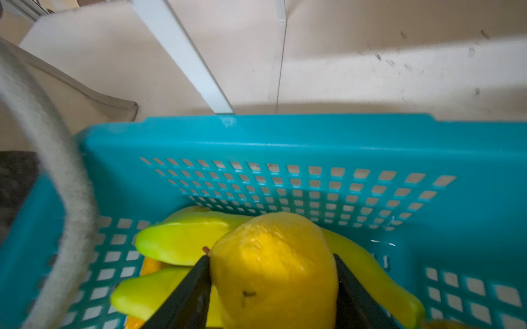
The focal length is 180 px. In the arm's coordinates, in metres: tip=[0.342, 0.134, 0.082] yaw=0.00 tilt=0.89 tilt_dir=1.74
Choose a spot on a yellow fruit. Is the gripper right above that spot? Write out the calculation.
Yellow fruit: at (273, 284)
Where the gripper would land: (268, 265)
Gap right in the picture ≈ 0.007 m
Gap up in the picture ≈ -0.004 m
Picture right, in the arm's axes = (cos(yaw), sin(yaw)) = (cos(0.00), sin(0.00)) = (1.000, 0.000)
Picture up, in the arm's axes = (-sin(yaw), cos(yaw)) = (0.000, 1.000)
Move = gap right × picture right + gap up × picture up = 0.007 × (1.000, 0.000) + (-0.004) × (0.000, 1.000) = (0.007, -0.004) m
Goal = tip + move = (0.342, 0.134) + (0.007, -0.004) = (0.349, 0.130) m
Length of the move = √(0.007² + (-0.004)²) = 0.008 m
Lined up (within 0.02 m)? 0.008 < 0.02, so yes
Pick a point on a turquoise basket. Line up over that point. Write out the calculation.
Turquoise basket: at (285, 133)
Where the gripper would land: (268, 265)
Gap right in the picture ≈ 0.015 m
Gap up in the picture ≈ 0.052 m
Picture right, in the arm's axes = (cos(yaw), sin(yaw)) = (cos(0.00), sin(0.00)) = (1.000, 0.000)
Picture up, in the arm's axes = (-sin(yaw), cos(yaw)) = (0.000, 1.000)
Move = gap right × picture right + gap up × picture up = 0.015 × (1.000, 0.000) + 0.052 × (0.000, 1.000) = (0.015, 0.052) m
Goal = tip + move = (0.342, 0.134) + (0.015, 0.052) = (0.357, 0.186) m
Length of the move = √(0.015² + 0.052²) = 0.054 m
Lined up before moving (within 0.02 m)? 0.054 ≥ 0.02, so no
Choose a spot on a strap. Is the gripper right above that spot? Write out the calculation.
Strap: at (57, 159)
Where the gripper would land: (268, 265)
Gap right in the picture ≈ -0.107 m
Gap up in the picture ≈ 0.050 m
Picture right, in the arm's axes = (cos(yaw), sin(yaw)) = (cos(0.00), sin(0.00)) = (1.000, 0.000)
Picture up, in the arm's axes = (-sin(yaw), cos(yaw)) = (0.000, 1.000)
Move = gap right × picture right + gap up × picture up = -0.107 × (1.000, 0.000) + 0.050 × (0.000, 1.000) = (-0.107, 0.050) m
Goal = tip + move = (0.342, 0.134) + (-0.107, 0.050) = (0.235, 0.184) m
Length of the move = √((-0.107)² + 0.050²) = 0.118 m
Lined up (within 0.02 m)? 0.118 ≥ 0.02, so no
